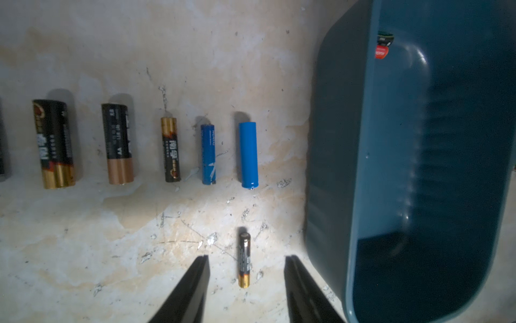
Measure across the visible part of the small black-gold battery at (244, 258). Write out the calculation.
Actual size ≈ 4.6 cm
Endpoints: (244, 232), (244, 288)
Size in pixels = 288 - 232 = 56 px
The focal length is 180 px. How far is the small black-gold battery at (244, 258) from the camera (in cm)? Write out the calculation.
Distance = focal length * actual size / size in pixels = 180 * 4.6 / 56 = 14.8 cm
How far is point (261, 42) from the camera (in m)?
0.145
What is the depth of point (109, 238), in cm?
13.0
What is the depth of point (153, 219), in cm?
13.7
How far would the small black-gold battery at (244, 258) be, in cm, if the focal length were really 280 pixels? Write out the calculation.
Distance = focal length * actual size / size in pixels = 280 * 4.6 / 56 = 23.0 cm
